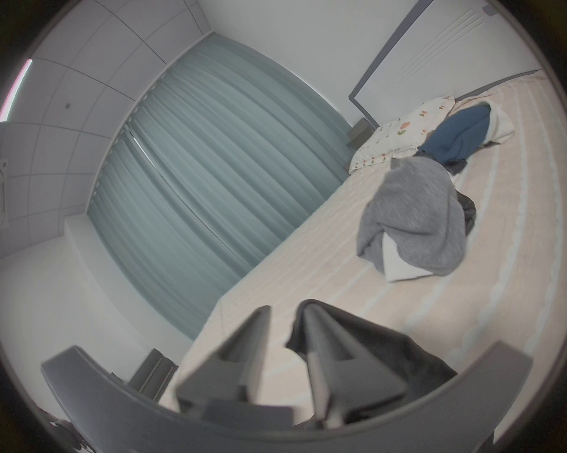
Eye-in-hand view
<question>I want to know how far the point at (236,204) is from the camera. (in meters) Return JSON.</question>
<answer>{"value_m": 1.37}</answer>
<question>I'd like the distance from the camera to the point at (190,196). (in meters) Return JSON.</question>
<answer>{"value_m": 1.35}</answer>
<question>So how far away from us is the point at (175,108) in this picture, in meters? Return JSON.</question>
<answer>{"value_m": 1.18}</answer>
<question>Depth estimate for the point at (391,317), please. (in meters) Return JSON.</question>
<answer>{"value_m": 0.17}</answer>
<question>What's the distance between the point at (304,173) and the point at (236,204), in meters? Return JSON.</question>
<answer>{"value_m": 0.69}</answer>
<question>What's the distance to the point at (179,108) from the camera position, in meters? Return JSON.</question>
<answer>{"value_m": 1.18}</answer>
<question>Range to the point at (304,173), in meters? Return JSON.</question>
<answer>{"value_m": 1.33}</answer>
